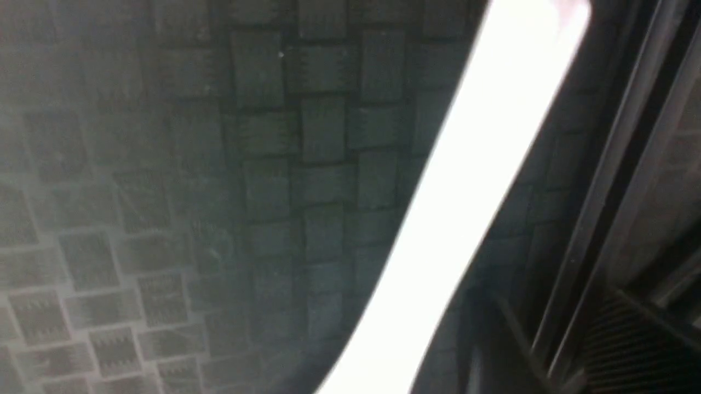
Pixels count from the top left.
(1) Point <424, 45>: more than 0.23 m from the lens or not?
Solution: Nope
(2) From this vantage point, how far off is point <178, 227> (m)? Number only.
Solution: 0.096
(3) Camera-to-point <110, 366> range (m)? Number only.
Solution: 0.107
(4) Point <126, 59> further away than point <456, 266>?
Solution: Nope
